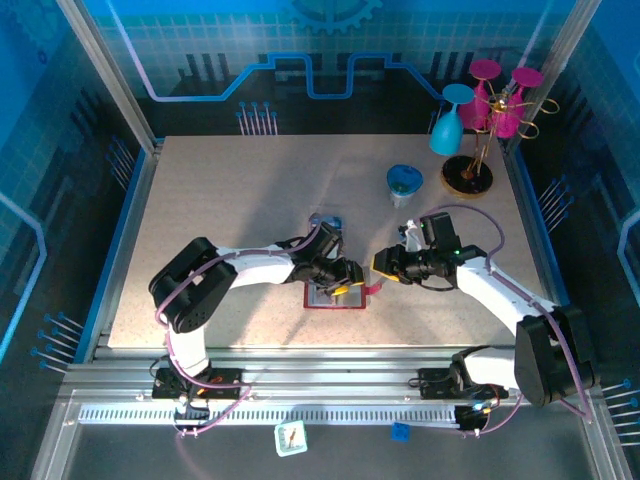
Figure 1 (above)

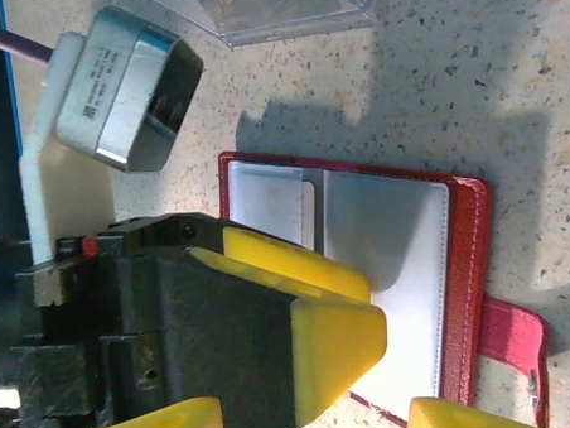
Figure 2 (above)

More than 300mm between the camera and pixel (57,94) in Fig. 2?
Nope.
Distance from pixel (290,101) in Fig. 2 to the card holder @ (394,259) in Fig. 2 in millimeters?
91mm.
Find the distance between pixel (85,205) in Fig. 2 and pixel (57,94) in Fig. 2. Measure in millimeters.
36mm.
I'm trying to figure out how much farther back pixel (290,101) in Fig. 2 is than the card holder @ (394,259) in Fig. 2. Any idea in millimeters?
45mm.
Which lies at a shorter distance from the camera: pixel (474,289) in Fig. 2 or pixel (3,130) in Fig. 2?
Pixel (474,289) in Fig. 2.
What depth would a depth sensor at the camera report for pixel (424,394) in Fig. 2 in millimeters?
185mm.
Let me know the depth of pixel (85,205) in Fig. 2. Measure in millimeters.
159mm.
